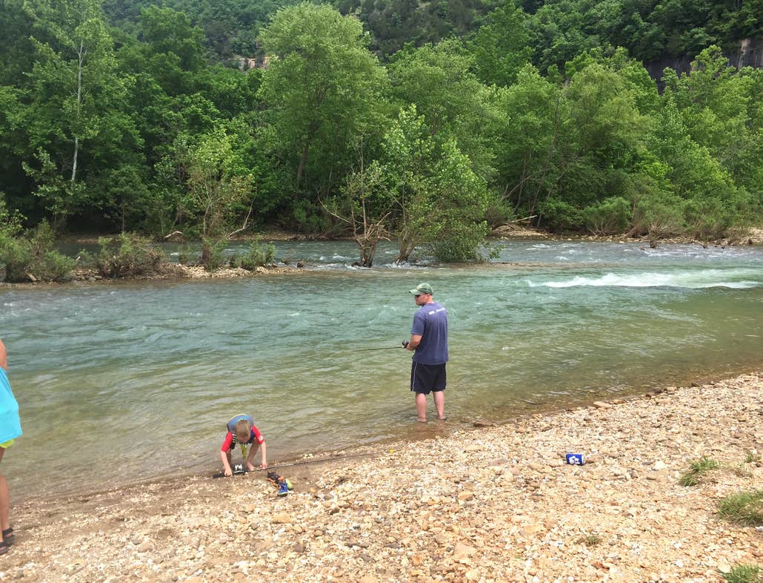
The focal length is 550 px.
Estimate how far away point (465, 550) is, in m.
4.461
